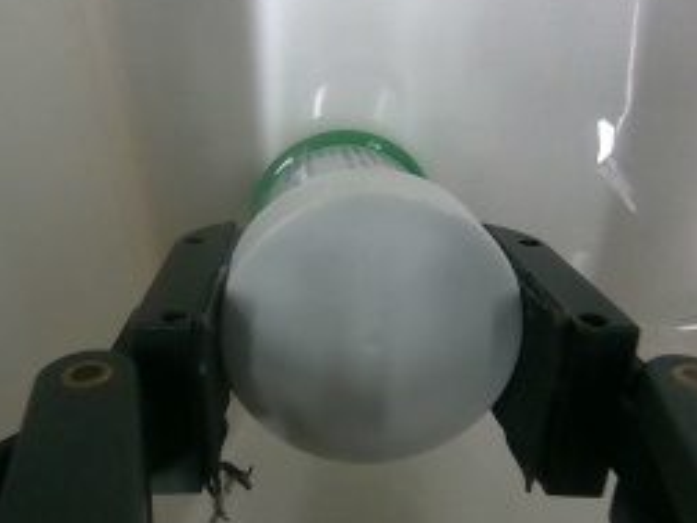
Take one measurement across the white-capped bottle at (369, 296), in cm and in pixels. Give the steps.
Actual size ≈ 4.0 cm
Edge pixels: (253, 413), (460, 206)
Size in pixels = sqrt((460 - 253)^2 + (413 - 206)^2) = 293 px
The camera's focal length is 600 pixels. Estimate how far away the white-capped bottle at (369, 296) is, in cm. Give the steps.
Distance from the camera = focal length * actual size / size in pixels = 600 * 4.0 / 293 = 8.2 cm
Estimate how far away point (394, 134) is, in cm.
13.3
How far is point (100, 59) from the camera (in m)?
0.13
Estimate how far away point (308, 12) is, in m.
0.12
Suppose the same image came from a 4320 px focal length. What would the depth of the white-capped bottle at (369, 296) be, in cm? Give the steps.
Distance from the camera = focal length * actual size / size in pixels = 4320 * 4.0 / 293 = 59.0 cm
